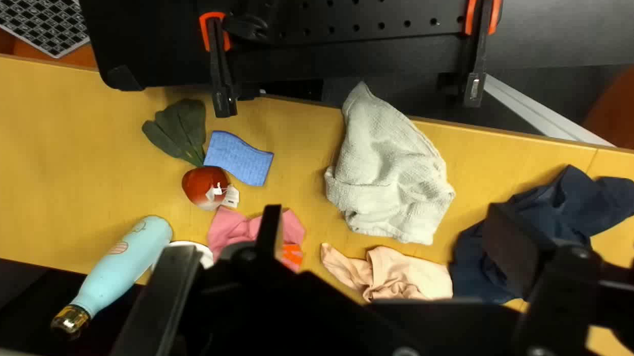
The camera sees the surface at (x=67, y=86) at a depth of 64.7 cm.
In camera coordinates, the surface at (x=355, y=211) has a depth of 60.0 cm.
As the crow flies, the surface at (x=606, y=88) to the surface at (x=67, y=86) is 158.8 cm.
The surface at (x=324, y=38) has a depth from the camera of 43.8 cm.
